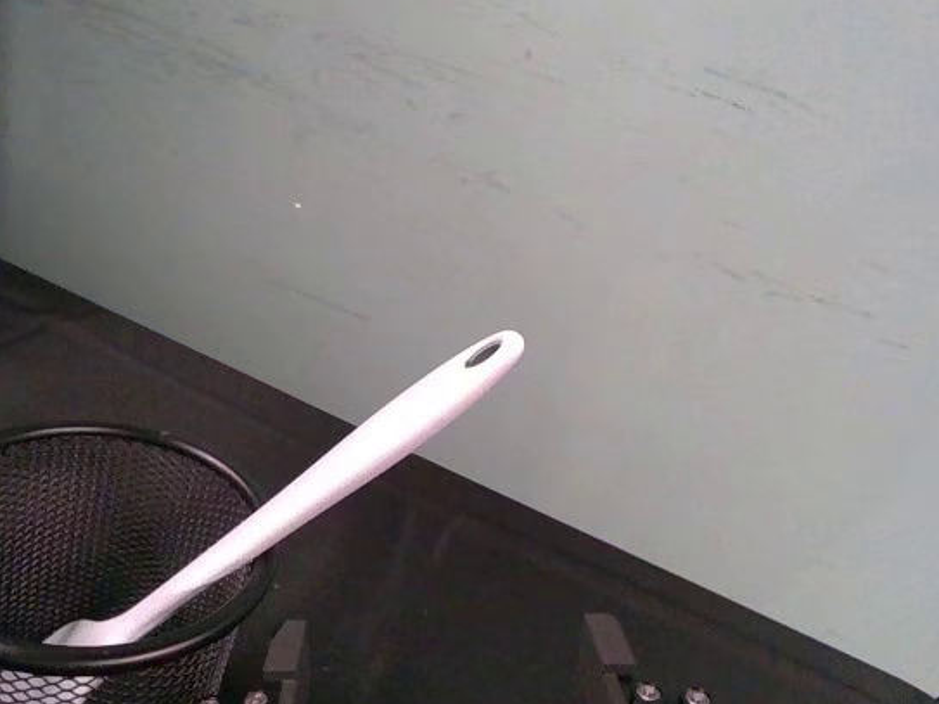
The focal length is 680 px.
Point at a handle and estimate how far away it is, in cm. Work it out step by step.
Pixel: (447, 391)
Endpoints: (124, 634), (521, 336)
Span in pixels = √((521 − 124)² + (634 − 336)²) = 496 px
Physical span ≈ 13.2 cm
Depth = focal length × physical span / span in pixels = 680 × 13.2 / 496 = 18.1 cm
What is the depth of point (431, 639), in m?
0.32
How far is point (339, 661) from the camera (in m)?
0.29
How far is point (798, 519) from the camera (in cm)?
69.1
